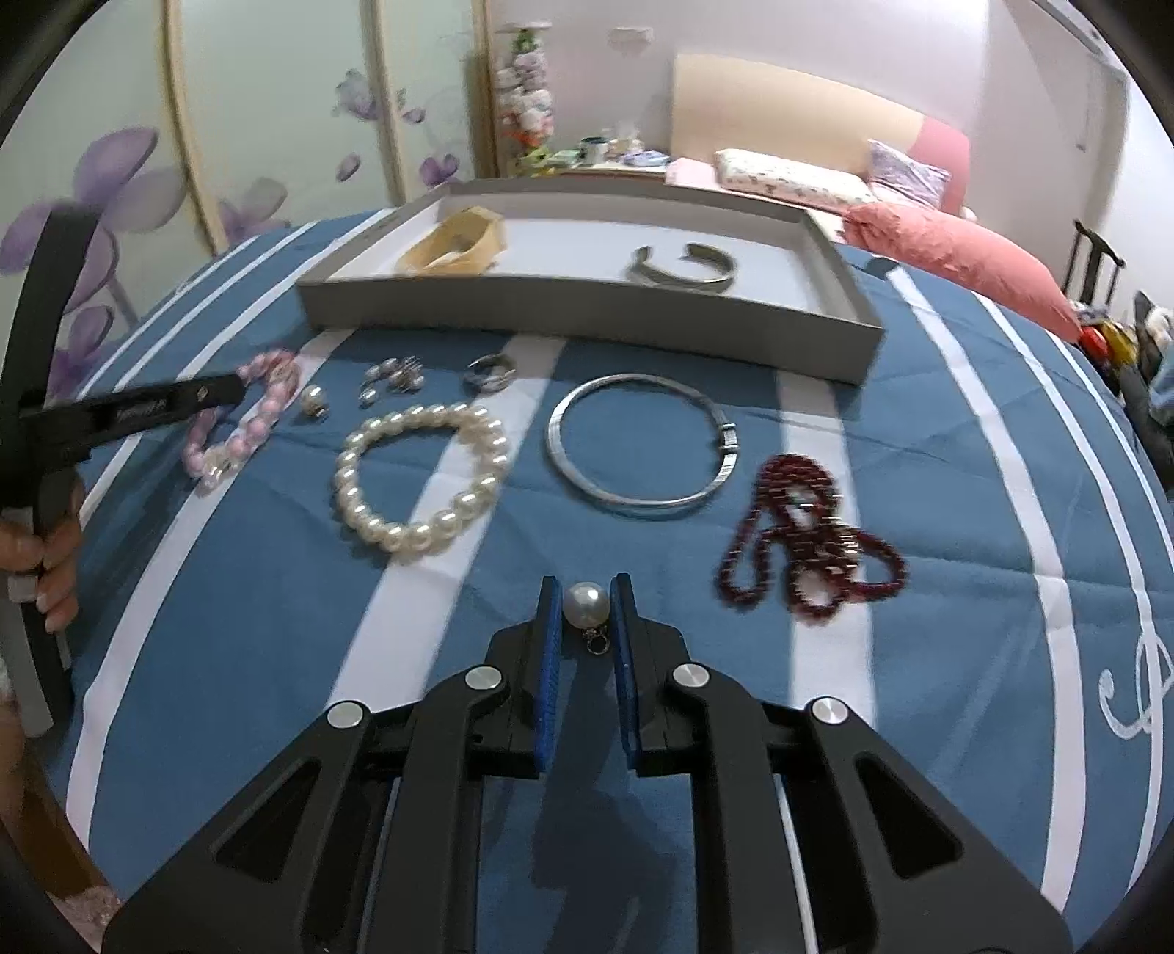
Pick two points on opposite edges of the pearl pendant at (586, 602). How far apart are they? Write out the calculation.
Real size ≈ 1.3 cm
Edges: (586, 582), (586, 630)
Size in pixels = 630 - 582 = 48 px
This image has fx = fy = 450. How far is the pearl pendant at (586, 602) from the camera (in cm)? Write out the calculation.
Distance from the camera = focal length · real size / size in pixels = 450 · 1.3 / 48 = 12.2 cm
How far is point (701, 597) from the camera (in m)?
0.13
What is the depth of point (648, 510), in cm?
15.1
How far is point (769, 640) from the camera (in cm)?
12.0
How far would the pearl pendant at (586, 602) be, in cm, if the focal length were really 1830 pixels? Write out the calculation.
Distance from the camera = focal length · real size / size in pixels = 1830 · 1.3 / 48 = 49.6 cm
